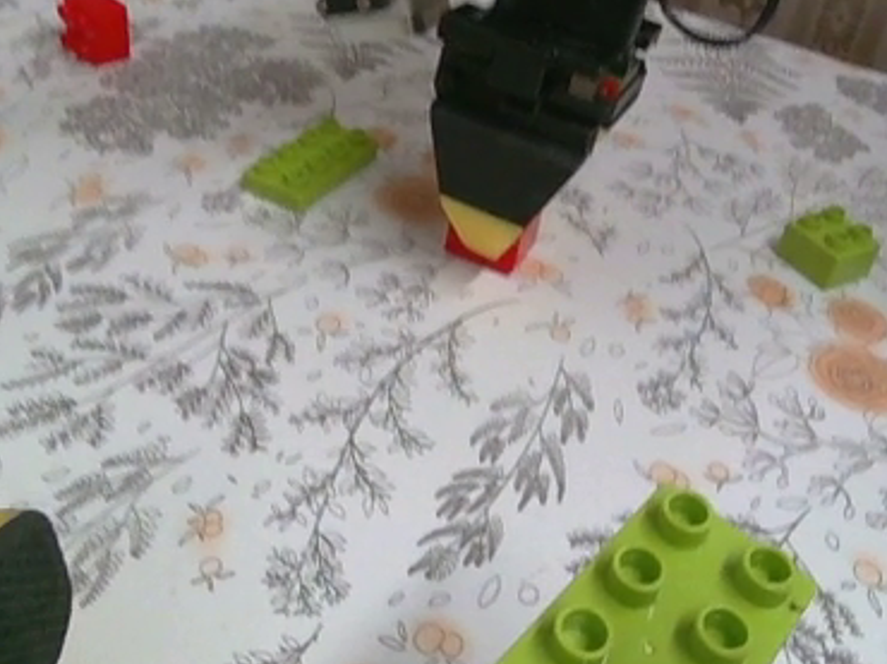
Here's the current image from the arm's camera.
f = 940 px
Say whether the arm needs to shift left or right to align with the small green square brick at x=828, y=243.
right
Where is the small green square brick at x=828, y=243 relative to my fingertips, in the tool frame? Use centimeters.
14.5 to the right, 12.5 down and 30.0 forward
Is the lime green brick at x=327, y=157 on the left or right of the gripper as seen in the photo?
left
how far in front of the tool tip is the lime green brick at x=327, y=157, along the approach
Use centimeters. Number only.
32.8
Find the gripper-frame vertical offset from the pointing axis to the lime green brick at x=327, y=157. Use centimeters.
9.5 down
